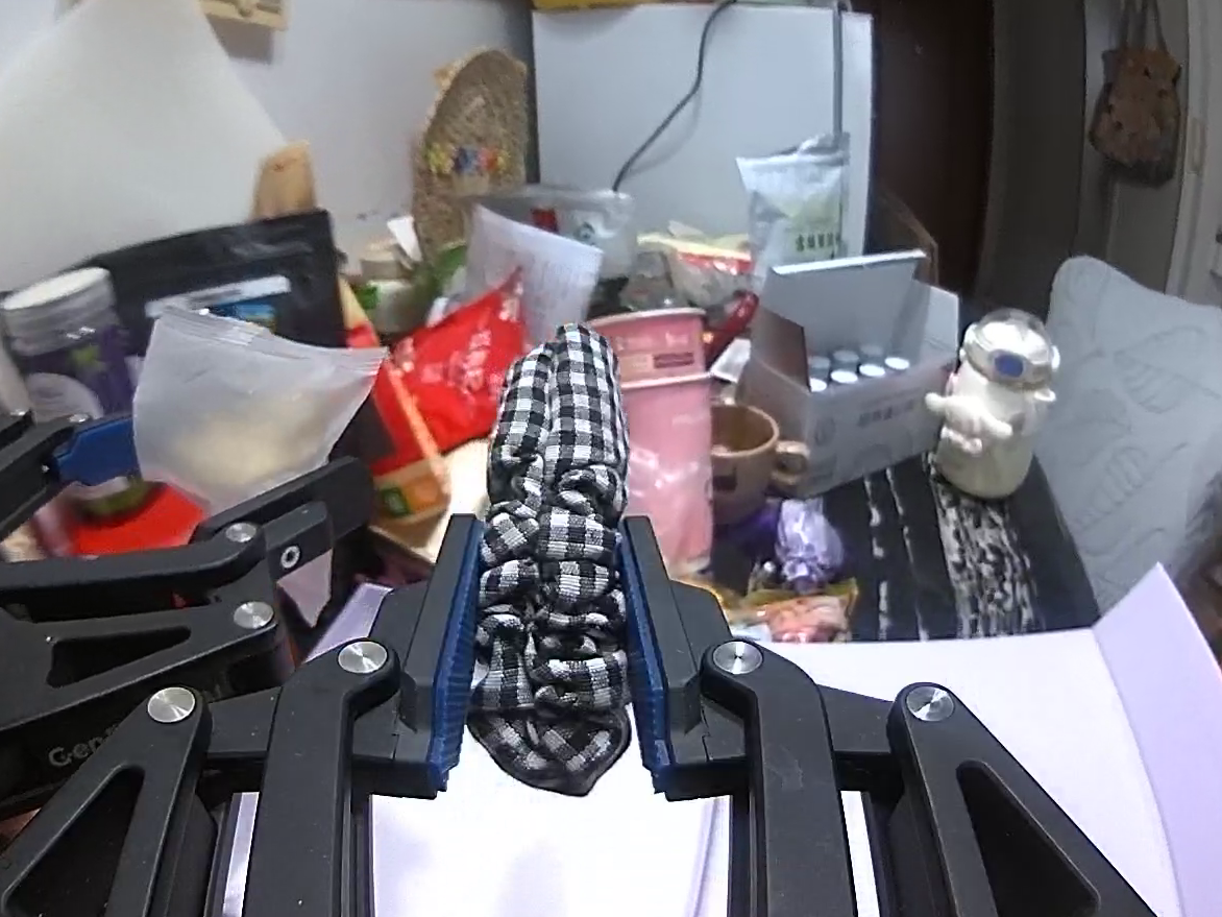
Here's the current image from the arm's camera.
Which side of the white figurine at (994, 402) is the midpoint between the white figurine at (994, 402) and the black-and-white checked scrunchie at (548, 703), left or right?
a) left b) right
a
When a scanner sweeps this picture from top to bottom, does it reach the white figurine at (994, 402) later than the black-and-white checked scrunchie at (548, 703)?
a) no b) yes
a
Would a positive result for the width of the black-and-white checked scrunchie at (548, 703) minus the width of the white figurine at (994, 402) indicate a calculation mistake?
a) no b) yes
b
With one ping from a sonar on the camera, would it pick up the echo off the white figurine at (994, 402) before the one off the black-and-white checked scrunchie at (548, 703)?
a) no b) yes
a
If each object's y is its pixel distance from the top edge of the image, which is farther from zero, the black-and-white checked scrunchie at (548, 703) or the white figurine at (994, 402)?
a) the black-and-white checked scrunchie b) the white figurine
a
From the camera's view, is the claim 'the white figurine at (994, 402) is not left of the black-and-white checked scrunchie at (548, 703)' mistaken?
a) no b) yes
a
